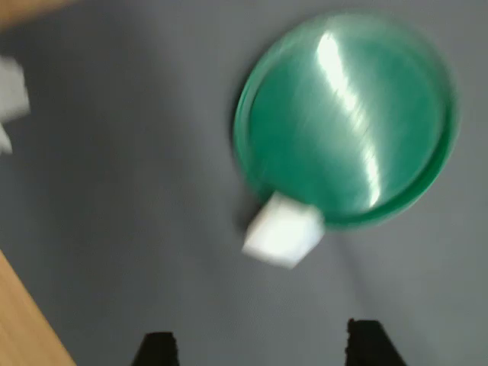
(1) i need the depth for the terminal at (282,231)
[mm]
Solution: ~185 millimetres
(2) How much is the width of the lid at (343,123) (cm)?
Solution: ~8.8 centimetres
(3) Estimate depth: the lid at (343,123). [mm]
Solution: ~184 millimetres
